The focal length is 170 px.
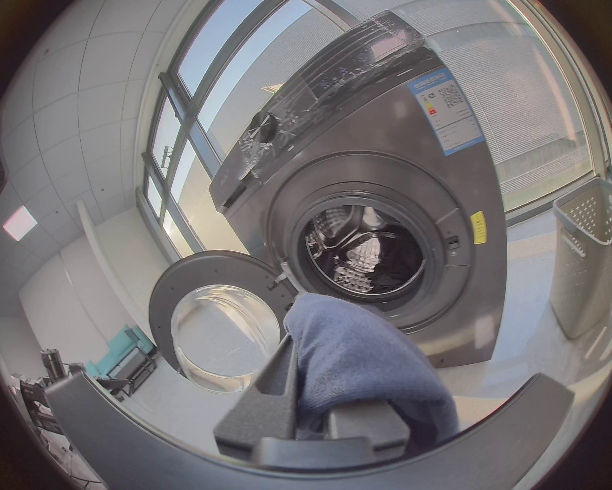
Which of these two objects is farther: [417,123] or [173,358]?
[173,358]

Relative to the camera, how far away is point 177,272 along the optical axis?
1.119 ft

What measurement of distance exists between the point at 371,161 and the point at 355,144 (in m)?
0.035

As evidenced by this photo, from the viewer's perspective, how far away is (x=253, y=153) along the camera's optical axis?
297mm

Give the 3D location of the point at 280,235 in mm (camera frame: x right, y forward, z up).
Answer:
(-65, 402, 21)

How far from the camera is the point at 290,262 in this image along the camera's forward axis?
432 mm

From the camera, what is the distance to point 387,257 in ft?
1.672

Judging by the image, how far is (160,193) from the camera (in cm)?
212.3

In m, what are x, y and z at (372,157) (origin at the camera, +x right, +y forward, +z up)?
(0.099, 0.220, 0.130)

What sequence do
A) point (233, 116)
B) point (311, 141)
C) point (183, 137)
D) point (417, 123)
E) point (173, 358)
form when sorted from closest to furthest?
point (417, 123) < point (311, 141) < point (173, 358) < point (233, 116) < point (183, 137)

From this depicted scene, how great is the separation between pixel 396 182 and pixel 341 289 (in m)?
0.345

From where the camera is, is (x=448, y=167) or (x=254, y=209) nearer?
(x=448, y=167)

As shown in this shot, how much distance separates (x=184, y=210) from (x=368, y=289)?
2788mm

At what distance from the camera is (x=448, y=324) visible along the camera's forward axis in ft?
0.922

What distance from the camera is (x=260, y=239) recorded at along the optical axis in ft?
1.429

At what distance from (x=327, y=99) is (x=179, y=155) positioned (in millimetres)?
2254

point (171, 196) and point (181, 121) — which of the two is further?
point (171, 196)

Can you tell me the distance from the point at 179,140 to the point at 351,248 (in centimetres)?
217.0

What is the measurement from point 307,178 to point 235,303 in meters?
0.329

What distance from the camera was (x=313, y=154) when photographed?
256 mm

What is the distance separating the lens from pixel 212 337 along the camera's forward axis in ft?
1.175

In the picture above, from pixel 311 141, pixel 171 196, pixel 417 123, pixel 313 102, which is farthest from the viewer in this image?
pixel 171 196

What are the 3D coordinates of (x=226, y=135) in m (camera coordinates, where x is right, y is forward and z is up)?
(-0.698, 1.203, 0.951)
